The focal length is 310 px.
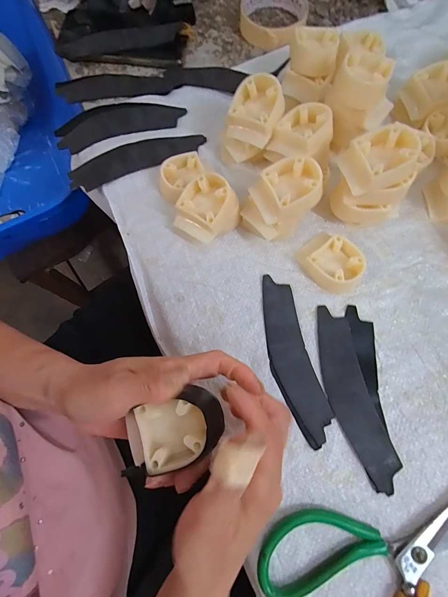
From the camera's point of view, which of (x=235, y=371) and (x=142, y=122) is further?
(x=142, y=122)

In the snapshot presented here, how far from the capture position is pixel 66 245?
0.613 metres

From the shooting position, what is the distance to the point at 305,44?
0.316 meters

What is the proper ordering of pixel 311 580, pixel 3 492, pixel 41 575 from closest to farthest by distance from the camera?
1. pixel 3 492
2. pixel 41 575
3. pixel 311 580

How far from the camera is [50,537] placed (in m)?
0.220

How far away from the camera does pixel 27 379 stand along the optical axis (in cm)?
22.2

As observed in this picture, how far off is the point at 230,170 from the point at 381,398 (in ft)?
0.917

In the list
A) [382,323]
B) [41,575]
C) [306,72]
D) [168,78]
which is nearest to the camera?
[41,575]

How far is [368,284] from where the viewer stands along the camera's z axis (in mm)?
307

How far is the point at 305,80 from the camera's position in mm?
336

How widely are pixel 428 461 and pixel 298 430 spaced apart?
0.111 metres

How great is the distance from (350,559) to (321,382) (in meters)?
0.133

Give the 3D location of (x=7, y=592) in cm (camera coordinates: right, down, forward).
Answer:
(-12.0, 16.3, 17.0)

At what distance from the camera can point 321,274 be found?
0.968ft

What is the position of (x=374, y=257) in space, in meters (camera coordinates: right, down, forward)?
(0.154, -0.042, 0.315)

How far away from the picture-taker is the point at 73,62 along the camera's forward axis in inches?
15.22

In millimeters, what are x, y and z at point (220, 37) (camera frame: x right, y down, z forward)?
(-5, -347, 408)

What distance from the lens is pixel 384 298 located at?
0.303 meters

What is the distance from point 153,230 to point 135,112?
0.155 meters

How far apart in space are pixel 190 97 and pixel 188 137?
5.7 centimetres

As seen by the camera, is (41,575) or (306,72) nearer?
(41,575)

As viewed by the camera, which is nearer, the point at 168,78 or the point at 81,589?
the point at 81,589

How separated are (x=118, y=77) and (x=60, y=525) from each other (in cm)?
47.1
